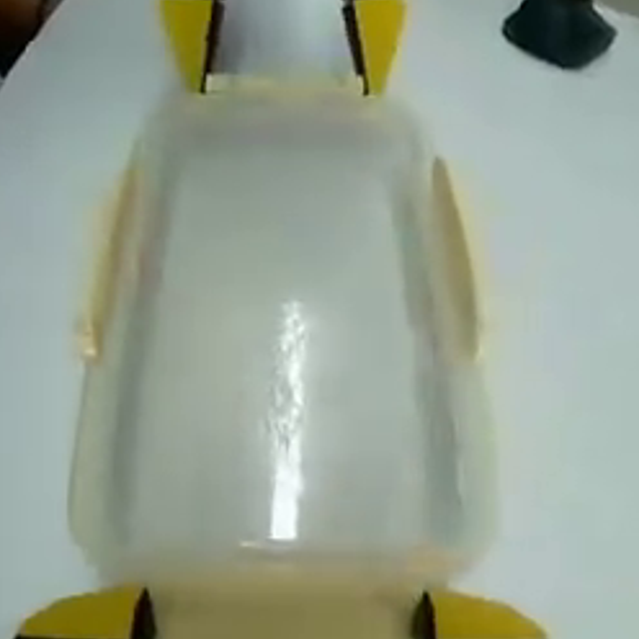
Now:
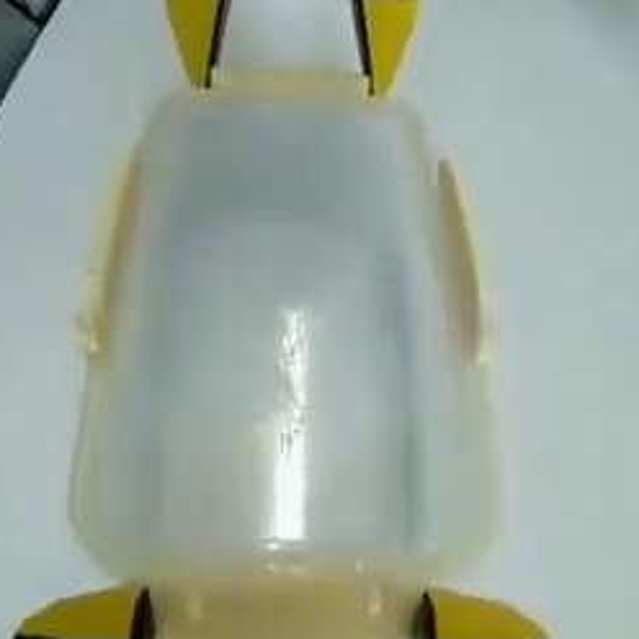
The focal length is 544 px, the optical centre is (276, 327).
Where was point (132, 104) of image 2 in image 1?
[33, 482]
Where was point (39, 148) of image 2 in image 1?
out of view
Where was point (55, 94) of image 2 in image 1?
out of view
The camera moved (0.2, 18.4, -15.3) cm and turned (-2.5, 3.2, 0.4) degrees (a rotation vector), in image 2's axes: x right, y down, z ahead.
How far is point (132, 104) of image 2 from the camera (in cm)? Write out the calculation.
In image 1: (33, 482)
Lens distortion: too large to triangulate
Depth ≈ 31.0 cm
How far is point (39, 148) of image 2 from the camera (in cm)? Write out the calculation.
In image 1: out of view, so can't triangulate
Depth ≈ 29.1 cm
